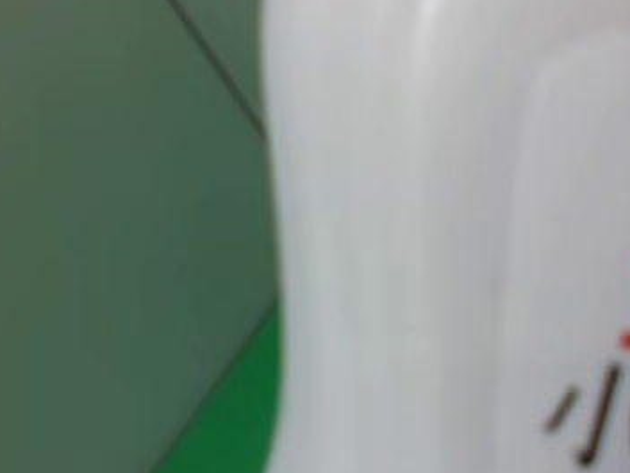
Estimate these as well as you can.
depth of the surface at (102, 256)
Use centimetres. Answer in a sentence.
The depth is 41.3 cm.

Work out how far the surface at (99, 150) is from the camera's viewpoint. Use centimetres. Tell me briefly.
40.1 cm.

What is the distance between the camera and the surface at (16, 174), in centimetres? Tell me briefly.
Estimated at 38.1 cm.

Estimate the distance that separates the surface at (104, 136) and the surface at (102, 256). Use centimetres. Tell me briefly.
Roughly 4.6 cm in a straight line.

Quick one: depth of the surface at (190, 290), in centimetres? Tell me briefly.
44.6 cm or so.

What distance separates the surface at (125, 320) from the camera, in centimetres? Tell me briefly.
About 42.7 cm from the camera.

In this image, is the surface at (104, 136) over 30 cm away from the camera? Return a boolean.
True

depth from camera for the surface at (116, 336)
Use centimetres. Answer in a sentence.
It's roughly 42.7 cm from the lens.

